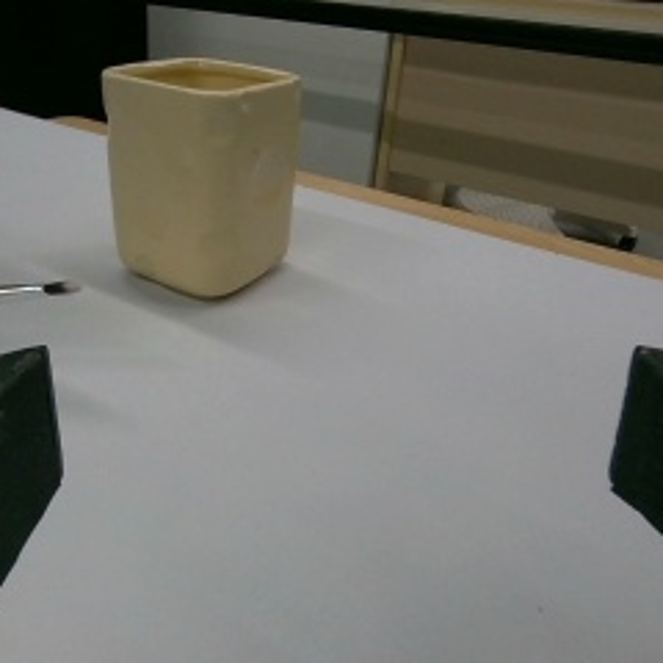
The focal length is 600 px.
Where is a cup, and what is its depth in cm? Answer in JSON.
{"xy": [203, 114], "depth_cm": 26.8}
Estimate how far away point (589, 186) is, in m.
1.339
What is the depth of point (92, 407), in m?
0.248
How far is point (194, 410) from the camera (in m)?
0.250
